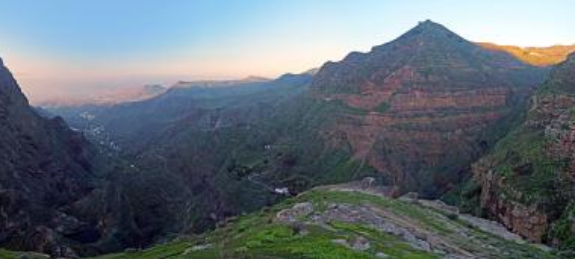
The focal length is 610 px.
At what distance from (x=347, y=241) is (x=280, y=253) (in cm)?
601

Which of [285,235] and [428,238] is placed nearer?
[285,235]

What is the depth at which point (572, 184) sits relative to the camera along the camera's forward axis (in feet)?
239

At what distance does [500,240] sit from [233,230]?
28778 millimetres

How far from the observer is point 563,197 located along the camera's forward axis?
2815 inches

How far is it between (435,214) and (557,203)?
1464 centimetres

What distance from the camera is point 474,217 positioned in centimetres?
8121

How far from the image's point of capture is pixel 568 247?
59.0 meters

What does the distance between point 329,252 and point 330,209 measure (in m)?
15.5

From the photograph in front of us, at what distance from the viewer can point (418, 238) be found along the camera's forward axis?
43953 mm

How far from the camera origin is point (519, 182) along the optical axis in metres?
77.7

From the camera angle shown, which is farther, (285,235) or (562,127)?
(562,127)

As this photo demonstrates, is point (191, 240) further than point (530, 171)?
No

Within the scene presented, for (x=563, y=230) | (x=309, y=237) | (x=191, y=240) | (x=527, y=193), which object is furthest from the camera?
(x=527, y=193)

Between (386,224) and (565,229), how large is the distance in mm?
26056

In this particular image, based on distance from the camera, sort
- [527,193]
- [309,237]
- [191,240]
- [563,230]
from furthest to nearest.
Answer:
[527,193] > [563,230] > [191,240] > [309,237]

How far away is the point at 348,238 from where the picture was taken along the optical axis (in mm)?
35873

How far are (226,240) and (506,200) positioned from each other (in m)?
49.8

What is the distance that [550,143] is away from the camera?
8032cm

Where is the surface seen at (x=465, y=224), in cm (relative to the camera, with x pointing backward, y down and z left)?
(-6498, 962, -1786)

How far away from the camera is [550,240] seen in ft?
211

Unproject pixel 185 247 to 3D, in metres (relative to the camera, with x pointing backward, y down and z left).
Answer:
(-37.08, 7.21, 6.29)

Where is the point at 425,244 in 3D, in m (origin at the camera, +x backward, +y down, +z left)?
(-41.91, 7.54, -9.00)
